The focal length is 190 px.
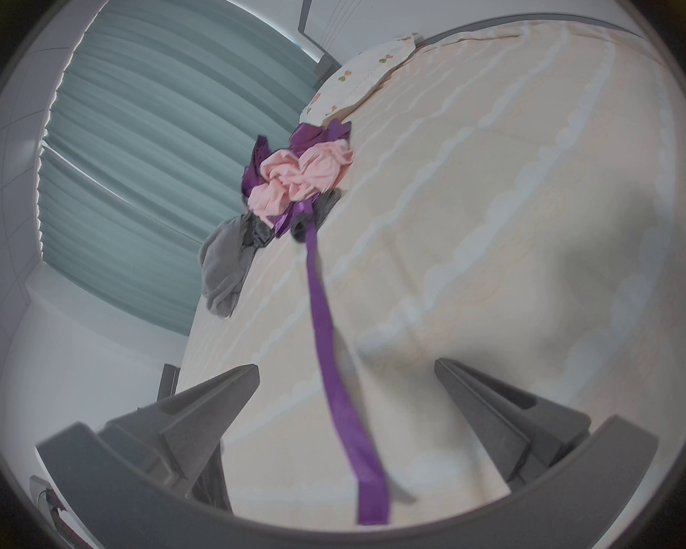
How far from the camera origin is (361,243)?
16.5cm

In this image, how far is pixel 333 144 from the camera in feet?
0.902

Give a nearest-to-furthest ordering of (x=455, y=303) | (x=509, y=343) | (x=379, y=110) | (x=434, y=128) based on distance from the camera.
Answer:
(x=509, y=343) < (x=455, y=303) < (x=434, y=128) < (x=379, y=110)

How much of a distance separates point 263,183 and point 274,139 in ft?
4.006

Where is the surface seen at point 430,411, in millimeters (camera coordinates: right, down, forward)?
(41, 65, 75)

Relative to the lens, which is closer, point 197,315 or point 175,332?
point 197,315

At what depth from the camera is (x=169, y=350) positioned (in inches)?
73.66

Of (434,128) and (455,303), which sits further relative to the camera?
(434,128)

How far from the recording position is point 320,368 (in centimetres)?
13.5

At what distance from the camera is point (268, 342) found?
0.705 ft

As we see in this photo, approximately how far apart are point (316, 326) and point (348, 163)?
0.230 metres

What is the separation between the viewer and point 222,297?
0.376 m

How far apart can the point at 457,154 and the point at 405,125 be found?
0.381ft

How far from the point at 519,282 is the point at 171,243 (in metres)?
2.122

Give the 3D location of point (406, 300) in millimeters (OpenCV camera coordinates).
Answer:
(38, 15, 113)

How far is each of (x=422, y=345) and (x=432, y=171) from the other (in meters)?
0.131

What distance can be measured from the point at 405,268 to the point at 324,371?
92mm

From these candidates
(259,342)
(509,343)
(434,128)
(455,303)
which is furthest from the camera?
(259,342)

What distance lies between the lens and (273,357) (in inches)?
7.60

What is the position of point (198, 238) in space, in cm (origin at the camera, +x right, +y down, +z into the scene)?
(-127.8, -31.4, 144.8)

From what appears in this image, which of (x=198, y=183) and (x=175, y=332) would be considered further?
(x=175, y=332)

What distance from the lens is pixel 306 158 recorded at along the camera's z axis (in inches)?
10.30

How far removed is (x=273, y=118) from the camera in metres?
1.070
